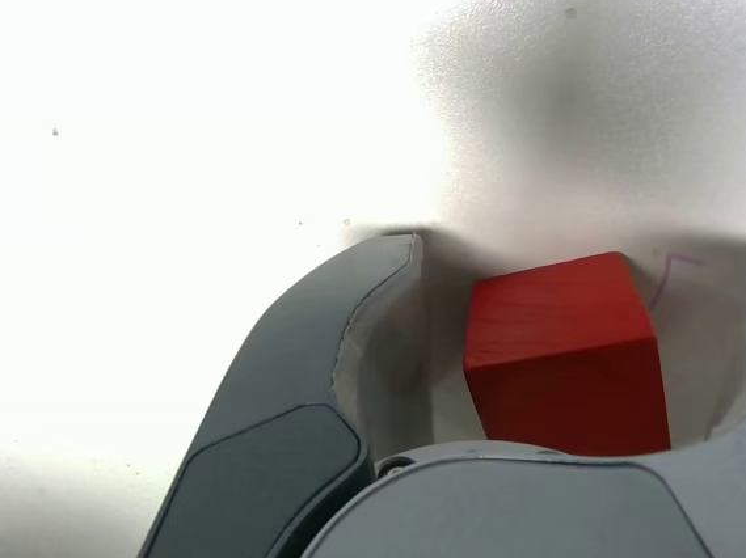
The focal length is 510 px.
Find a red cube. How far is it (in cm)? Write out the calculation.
Position in the image: (560, 359)
Opposite edges: (467, 378), (656, 348)
Size in pixels = √((656 - 467)² + (378 - 348)²) = 191 px
Physical size ≈ 3.9 cm
Distance from the camera = focal length · physical size / size in pixels = 510 · 3.9 / 191 = 10.4 cm
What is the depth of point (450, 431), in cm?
16.9
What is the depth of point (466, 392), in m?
0.16
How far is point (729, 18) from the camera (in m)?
0.10
